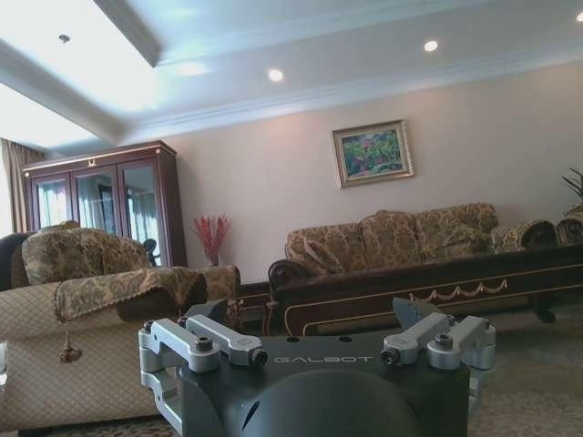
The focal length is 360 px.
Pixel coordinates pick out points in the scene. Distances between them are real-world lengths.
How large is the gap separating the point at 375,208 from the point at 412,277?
6.797 ft

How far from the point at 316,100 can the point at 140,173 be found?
194.2cm

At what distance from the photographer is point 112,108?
3563 millimetres

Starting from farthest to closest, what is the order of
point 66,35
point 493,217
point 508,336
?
point 493,217
point 66,35
point 508,336

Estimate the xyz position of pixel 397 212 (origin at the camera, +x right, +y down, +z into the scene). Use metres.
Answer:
(0.999, -0.102, 3.429)

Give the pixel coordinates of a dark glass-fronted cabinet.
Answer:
[103,201]

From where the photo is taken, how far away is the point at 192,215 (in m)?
3.785

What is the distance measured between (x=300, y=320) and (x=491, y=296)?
33.58 inches

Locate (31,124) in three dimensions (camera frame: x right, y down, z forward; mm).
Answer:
(-2377, -900, 3227)

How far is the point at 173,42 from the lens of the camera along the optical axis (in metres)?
2.866

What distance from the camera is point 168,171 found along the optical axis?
363.5cm

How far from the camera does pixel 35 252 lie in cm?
155.0

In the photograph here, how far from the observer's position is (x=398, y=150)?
11.966ft

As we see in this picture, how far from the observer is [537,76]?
3.611m

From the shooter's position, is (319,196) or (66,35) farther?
(319,196)

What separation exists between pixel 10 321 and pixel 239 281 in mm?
1262

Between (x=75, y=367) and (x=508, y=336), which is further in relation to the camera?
(x=508, y=336)

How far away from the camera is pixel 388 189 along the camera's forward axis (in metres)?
3.625
